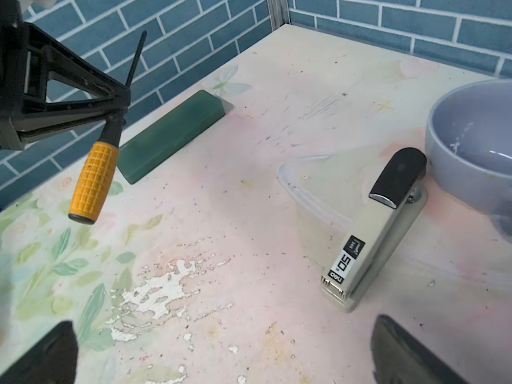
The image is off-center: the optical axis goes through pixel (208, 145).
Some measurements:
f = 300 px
Starting at the gripper's fingertips, how far do you go along each camera axis (x forward, y left, z up) to get to the grey-and-black stapler? Answer in millimetres as x, y, z.
=> 165, -142, -2
In millimetres, what are the coordinates of the yellow gridded handle in a camera-aligned frame (x forward, y left, z up) whose origin is the gripper's fingertip point?
=> 107, 84, 38
